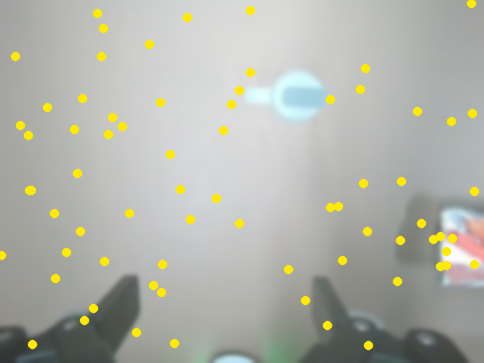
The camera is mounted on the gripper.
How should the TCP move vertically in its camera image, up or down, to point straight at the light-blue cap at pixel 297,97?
up
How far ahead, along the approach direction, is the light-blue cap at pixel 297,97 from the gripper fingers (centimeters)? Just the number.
20.4
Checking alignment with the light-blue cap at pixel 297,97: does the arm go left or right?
right
